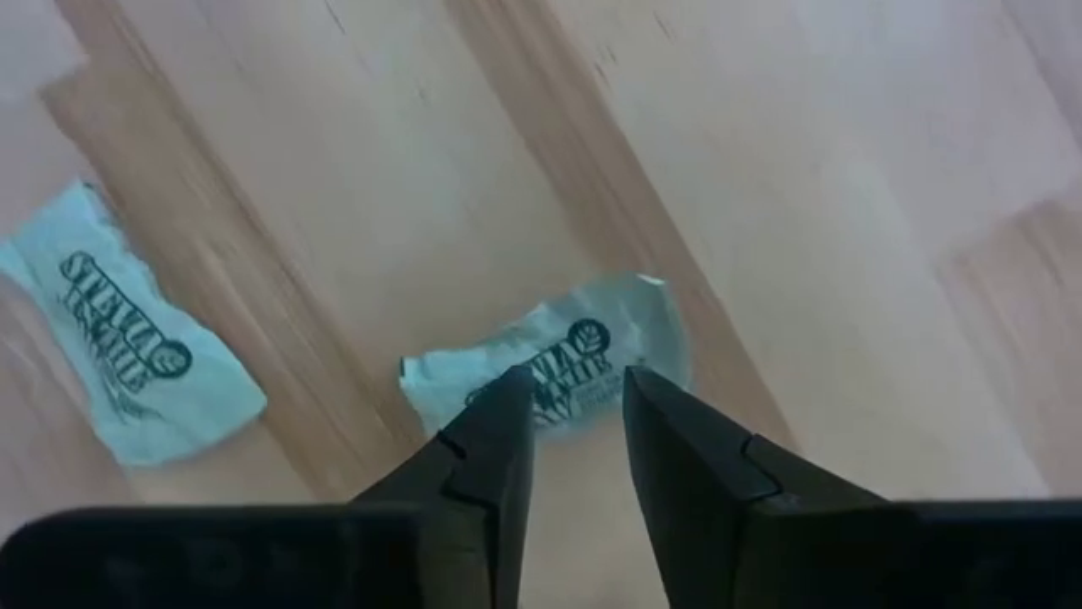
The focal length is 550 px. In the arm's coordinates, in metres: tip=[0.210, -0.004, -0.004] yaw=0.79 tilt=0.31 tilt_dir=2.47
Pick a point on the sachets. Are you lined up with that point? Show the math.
Sachets: at (558, 366)
Going straight down, the gripper lands at: (590, 390)
Error right in the image ≈ -0.006 m
Error up in the image ≈ 0.005 m
Image right, in the arm's axes = (cos(yaw), sin(yaw)) = (cos(0.79), sin(0.79)) = (0.704, 0.710)
Image up, in the arm's axes = (-sin(yaw), cos(yaw)) = (-0.710, 0.704)
Move = error right × image right + error up × image up = -0.006 × (0.704, 0.710) + 0.005 × (-0.710, 0.704) = (-0.008, -0.001) m
Goal = tip + move = (0.210, -0.004) + (-0.008, -0.001) = (0.202, -0.005) m
Distance to move = √((-0.008)² + (-0.001)²) = 0.008 m
Lined up (within 0.02 m)? 0.008 < 0.02, so yes
